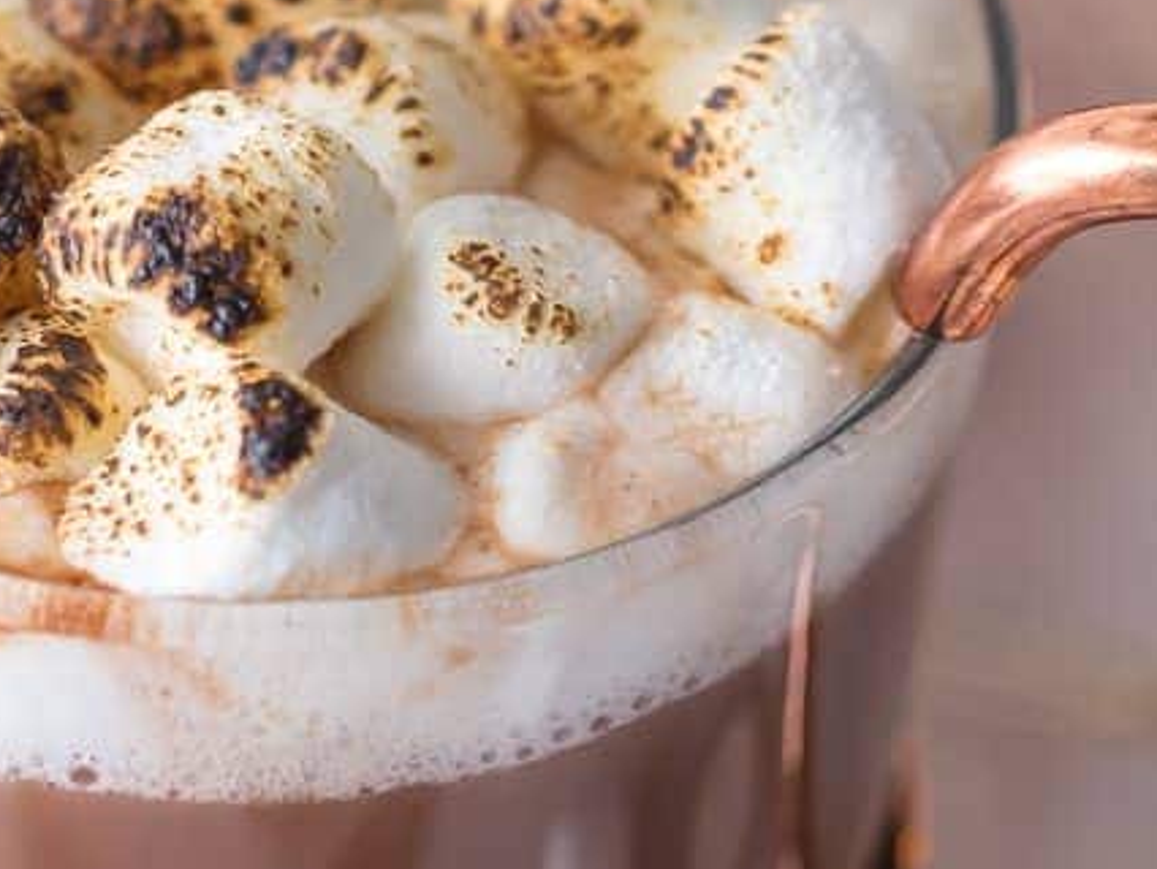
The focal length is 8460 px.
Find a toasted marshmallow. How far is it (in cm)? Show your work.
Location: (262, 495)
Endpoints: (66, 495), (463, 498)
Size in the image = sqrt((463 - 66)**2 + (498 - 495)**2) = 397 px
Actual size ~ 1.9 cm
Distance from the camera = focal length * actual size / size in the image = 8460 * 1.9 / 397 = 40.5 cm
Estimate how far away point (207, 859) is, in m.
0.408
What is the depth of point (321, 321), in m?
0.402
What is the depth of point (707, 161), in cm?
41.3
